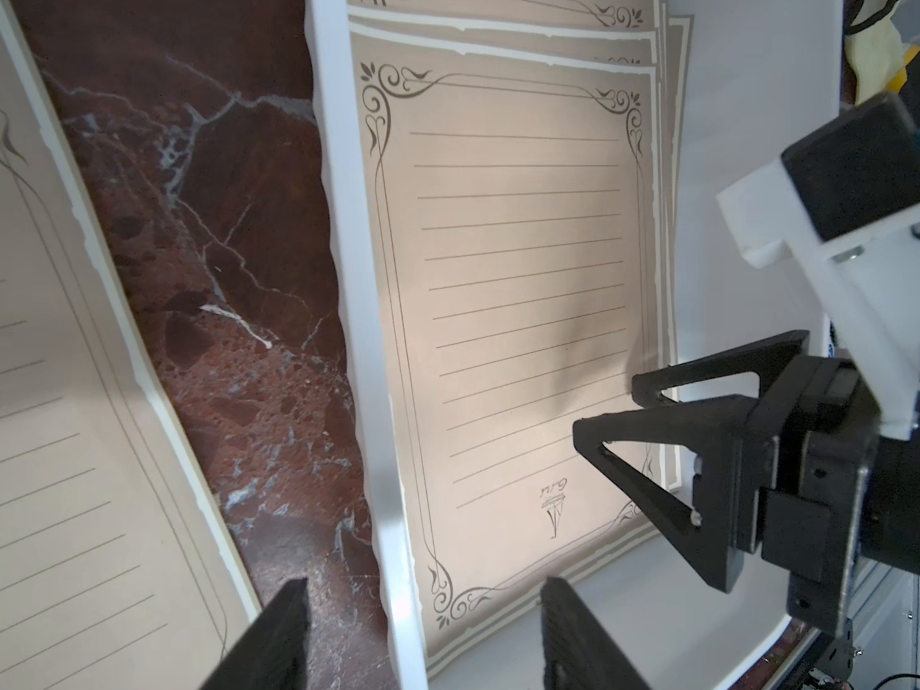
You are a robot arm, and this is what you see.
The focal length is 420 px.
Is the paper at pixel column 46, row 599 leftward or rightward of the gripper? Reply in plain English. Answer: To grasp the paper at pixel column 46, row 599, the jaws have to slide left.
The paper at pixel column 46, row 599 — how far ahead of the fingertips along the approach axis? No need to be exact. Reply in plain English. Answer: The paper at pixel column 46, row 599 lies ahead of the gripper tips, along the gripper axis, by 3 cm.
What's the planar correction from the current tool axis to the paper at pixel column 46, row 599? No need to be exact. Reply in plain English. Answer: The alignment correction needed for the paper at pixel column 46, row 599 in the tool frame is 12 cm left and 4 cm down.
